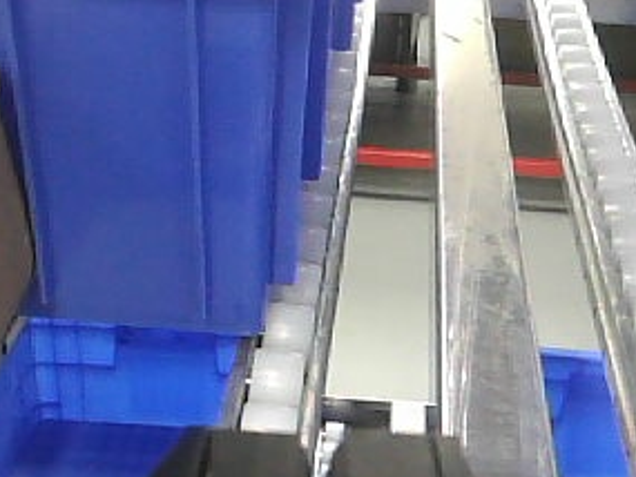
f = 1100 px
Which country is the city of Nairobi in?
Nairobi is in Kenya.
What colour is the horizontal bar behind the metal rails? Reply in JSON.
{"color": "red"}
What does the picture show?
It shows a rack with metal rails and roller tracks holding blue plastic bins, seen from just above a dark gripper.
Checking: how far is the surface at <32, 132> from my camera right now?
40.7cm
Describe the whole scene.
A large blue plastic bin sits at the left, beside a metal track lined with whitish rollers. More metal rails run away from the camera, with a red bar crossing behind them. Other blue bins are partly visible lower down, and dark gripper parts show at the bottom edge.
